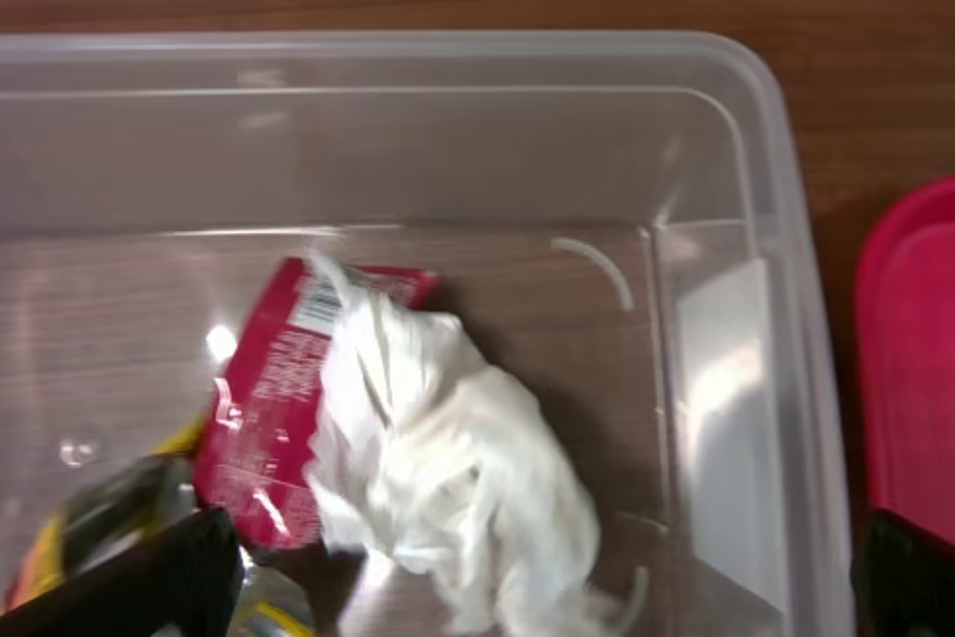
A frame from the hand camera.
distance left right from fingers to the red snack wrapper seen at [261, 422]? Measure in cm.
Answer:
8.2 centimetres to the left.
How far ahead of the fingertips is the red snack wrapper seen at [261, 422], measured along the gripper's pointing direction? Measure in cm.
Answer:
Around 7.8 centimetres.
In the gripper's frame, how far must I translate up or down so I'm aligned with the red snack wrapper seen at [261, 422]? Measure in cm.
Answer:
3.4 centimetres down.
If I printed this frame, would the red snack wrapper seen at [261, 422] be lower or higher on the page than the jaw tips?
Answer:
Higher.
